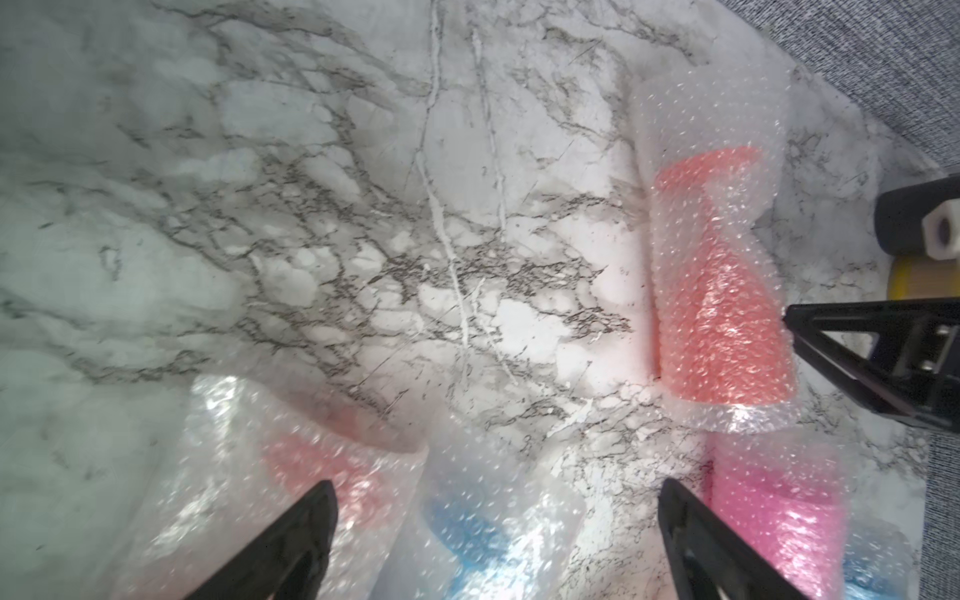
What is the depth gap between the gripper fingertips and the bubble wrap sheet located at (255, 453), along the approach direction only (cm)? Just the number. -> 4
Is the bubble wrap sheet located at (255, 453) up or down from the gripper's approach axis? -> down
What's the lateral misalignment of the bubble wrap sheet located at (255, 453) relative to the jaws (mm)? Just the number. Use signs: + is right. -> -97
